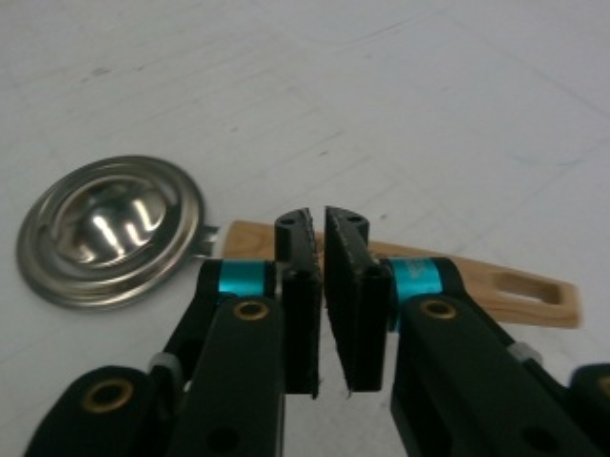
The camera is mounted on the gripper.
Need the closer of the pale wooden handle at (523, 298) and the shiny round metal bowl at (113, 223) to the camera.
Answer:
The nearer to the camera, of the pale wooden handle at (523, 298) and the shiny round metal bowl at (113, 223), is the pale wooden handle.
Does the shiny round metal bowl at (113, 223) surpass 4 cm in width? Reply YES or NO.
Answer:
YES
